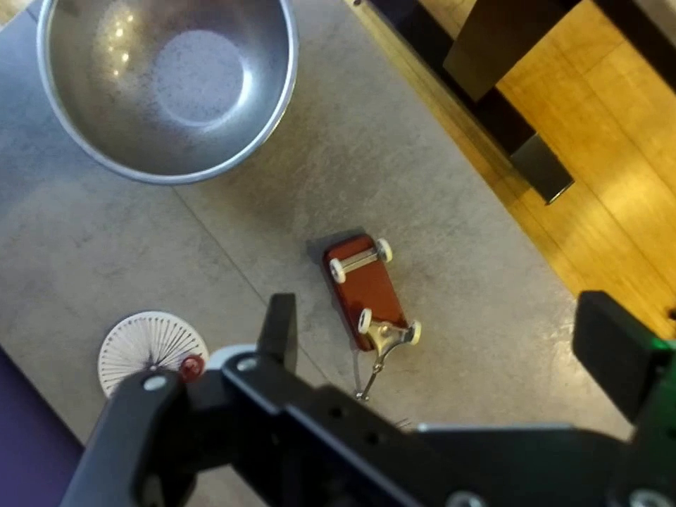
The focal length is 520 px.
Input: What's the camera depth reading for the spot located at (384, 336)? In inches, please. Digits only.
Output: 17.4
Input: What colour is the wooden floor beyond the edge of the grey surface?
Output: The wooden floor is a golden yellow-brown.
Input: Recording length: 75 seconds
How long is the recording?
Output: 75 seconds
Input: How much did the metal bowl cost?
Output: Can't tell from the photo.
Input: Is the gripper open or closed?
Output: The gripper is open, with its jaws wide apart.
